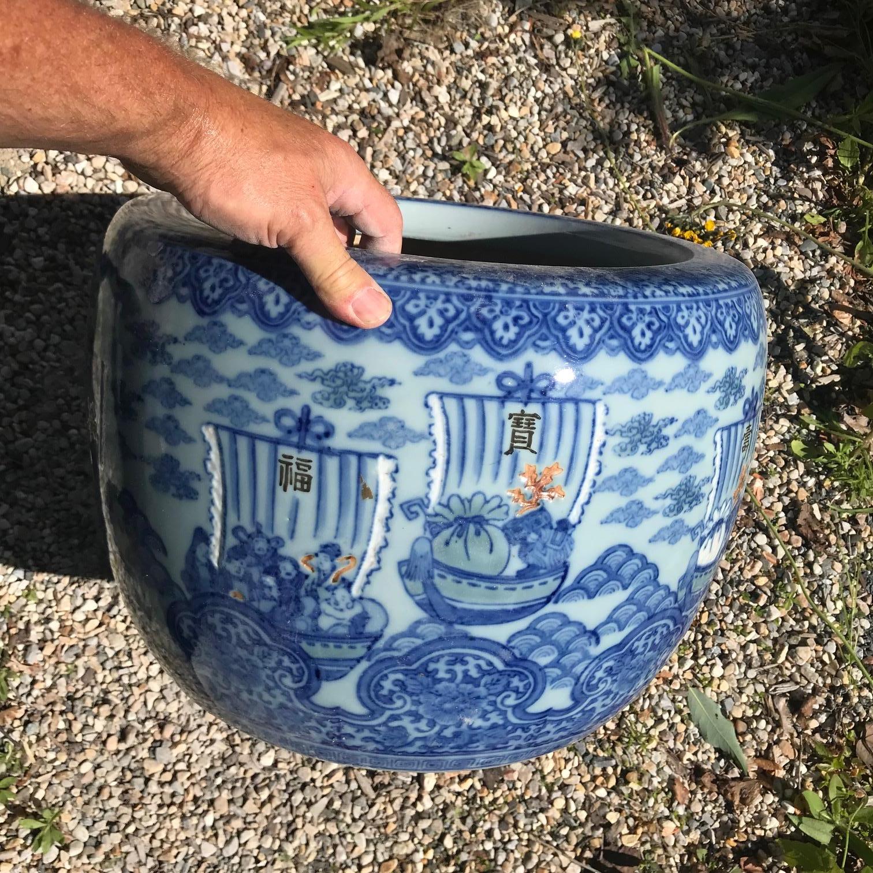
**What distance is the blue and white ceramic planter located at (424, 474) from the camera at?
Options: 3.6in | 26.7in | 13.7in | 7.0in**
26.7in

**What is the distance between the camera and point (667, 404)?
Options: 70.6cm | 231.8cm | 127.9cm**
70.6cm

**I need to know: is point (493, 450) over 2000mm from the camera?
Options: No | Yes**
No

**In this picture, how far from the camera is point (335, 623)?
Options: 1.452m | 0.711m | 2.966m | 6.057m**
0.711m

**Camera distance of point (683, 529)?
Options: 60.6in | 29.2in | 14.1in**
29.2in

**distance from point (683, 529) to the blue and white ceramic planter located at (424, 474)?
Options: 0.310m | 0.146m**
0.146m

